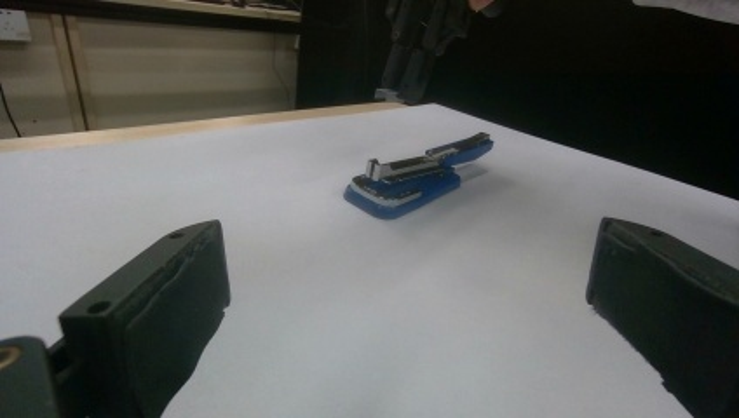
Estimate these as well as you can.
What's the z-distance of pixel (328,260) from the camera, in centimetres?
It's roughly 25.8 centimetres from the lens.
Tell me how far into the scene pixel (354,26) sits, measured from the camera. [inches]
About 57.2 inches from the camera.
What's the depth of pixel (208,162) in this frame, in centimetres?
Maybe 35.8 centimetres.
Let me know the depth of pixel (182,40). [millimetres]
I'd estimate 1400 millimetres.
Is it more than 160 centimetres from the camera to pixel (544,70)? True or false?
False
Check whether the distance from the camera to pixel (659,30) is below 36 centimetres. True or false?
False
